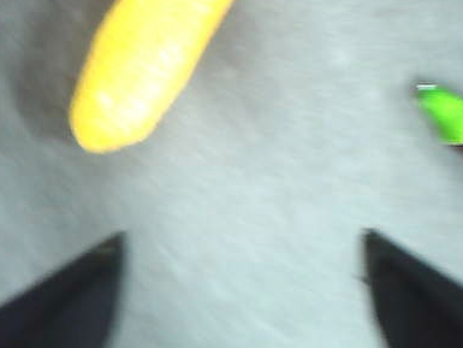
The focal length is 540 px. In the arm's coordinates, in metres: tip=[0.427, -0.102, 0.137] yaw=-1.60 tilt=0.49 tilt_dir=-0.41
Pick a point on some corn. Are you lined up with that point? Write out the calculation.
Corn: at (174, 6)
Where the gripper would land: (196, 222)
Error right in the picture ≈ -0.012 m
Error up in the picture ≈ 0.086 m
Picture right, in the arm's axes = (cos(yaw), sin(yaw)) = (cos(-1.60), sin(-1.60)) = (-0.029, -1.000)
Picture up, in the arm's axes = (-sin(yaw), cos(yaw)) = (1.000, -0.029)
Move = error right × picture right + error up × picture up = -0.012 × (-0.029, -1.000) + 0.086 × (1.000, -0.029) = (0.086, 0.010) m
Goal = tip + move = (0.427, -0.102) + (0.086, 0.010) = (0.513, -0.092) m
Length of the move = √(0.086² + 0.010²) = 0.087 m
Lined up (within 0.02 m)? 0.087 ≥ 0.02, so no
